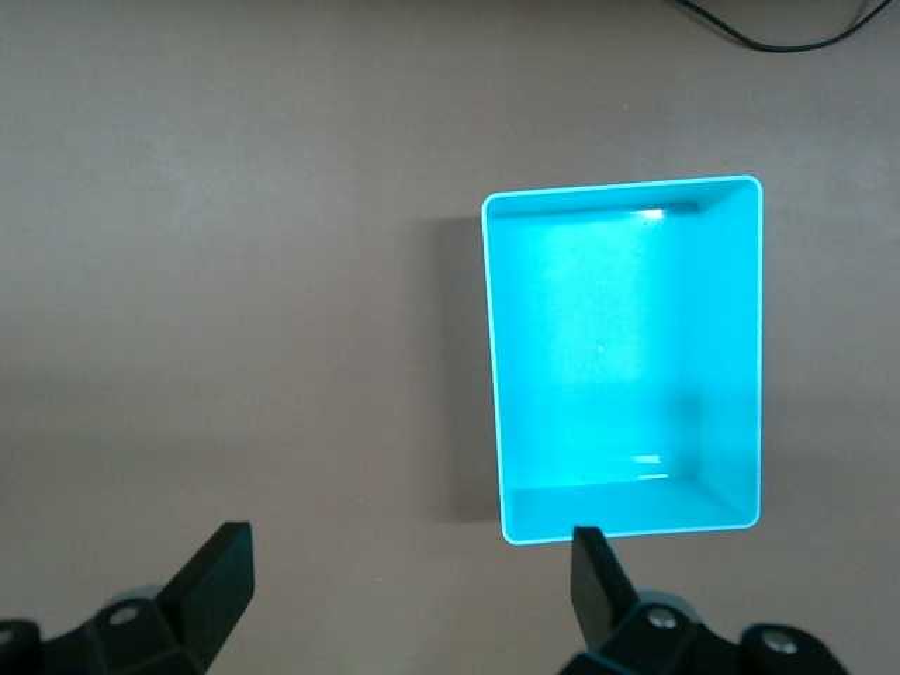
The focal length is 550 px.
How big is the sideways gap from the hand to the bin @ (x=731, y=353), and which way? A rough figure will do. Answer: 28cm to the right
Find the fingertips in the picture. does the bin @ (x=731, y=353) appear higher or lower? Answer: higher
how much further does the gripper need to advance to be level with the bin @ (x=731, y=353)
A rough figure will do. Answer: 34cm
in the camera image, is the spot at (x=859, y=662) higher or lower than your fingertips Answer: lower
